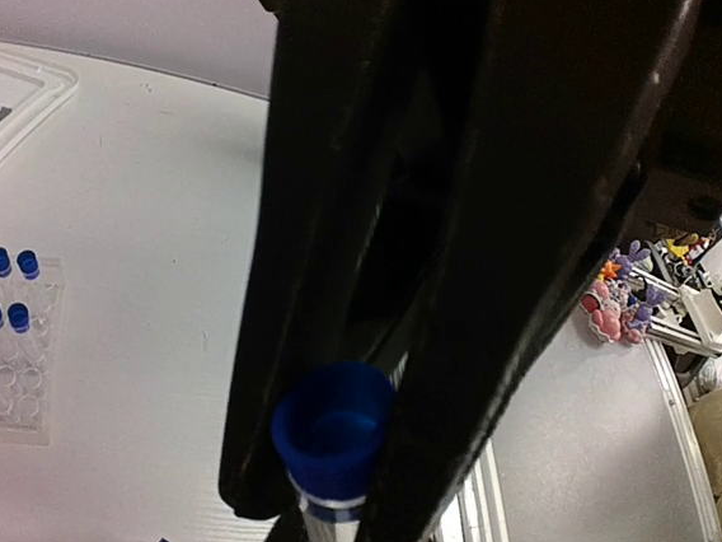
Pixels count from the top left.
> Could you estimate how far the point at (534,423) is from the camera?
The depth is 41.5 centimetres.
> Checking: how far is the point at (190,163) from the point at (230,64)?
The distance is about 21.3 centimetres.
> Measure the point at (534,423) to the point at (402,302), straight line.
41.5 centimetres or so.
> How far into the scene is the point at (608,325), counting from the camera?
Maybe 54.7 centimetres.
> I'm trying to figure out if the point at (230,64) or the point at (190,163) is closer to the camera. Which?
It's the point at (190,163).
> Checking: how far is the point at (402,302) from my camera right now?
Estimated at 7.4 centimetres.
> From the camera, how far is the point at (183,470)?
Approximately 25.9 centimetres.
> The point at (237,538): less than 48 centimetres from camera?
yes
